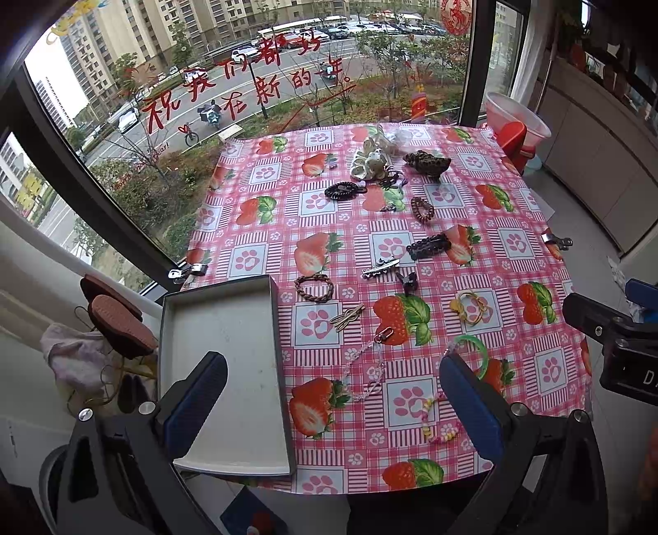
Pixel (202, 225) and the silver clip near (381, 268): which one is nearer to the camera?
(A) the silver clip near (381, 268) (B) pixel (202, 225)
(A) the silver clip near (381, 268)
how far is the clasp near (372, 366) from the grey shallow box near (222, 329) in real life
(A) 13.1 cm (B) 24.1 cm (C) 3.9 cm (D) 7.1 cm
(B) 24.1 cm
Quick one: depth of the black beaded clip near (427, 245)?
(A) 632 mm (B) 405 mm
(B) 405 mm
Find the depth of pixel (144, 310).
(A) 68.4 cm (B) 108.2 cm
(A) 68.4 cm
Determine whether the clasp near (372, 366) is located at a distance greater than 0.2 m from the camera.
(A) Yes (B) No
(A) Yes
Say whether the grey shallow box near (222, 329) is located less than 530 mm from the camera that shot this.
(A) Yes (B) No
(A) Yes
